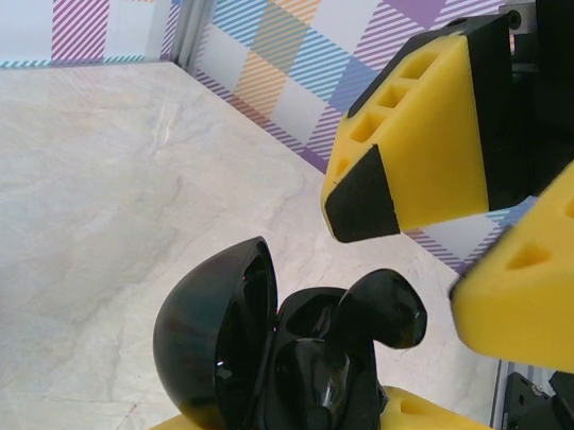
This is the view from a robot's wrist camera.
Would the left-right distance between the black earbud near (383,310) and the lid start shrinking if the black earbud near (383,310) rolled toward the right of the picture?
no

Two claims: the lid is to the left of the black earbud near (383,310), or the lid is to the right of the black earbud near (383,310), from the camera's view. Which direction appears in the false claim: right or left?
right

